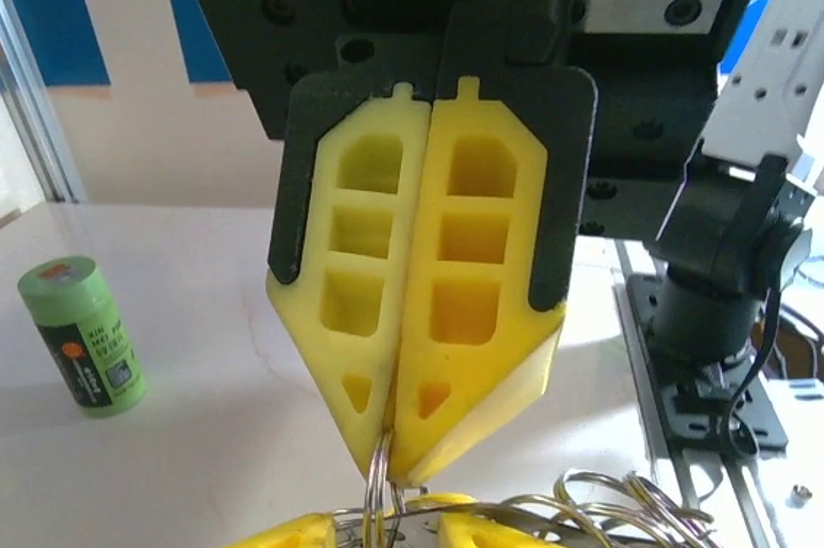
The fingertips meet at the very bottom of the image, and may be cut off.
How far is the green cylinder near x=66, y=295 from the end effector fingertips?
33.3cm
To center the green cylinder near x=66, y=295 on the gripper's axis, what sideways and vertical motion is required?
left by 19.8cm, then down by 6.3cm
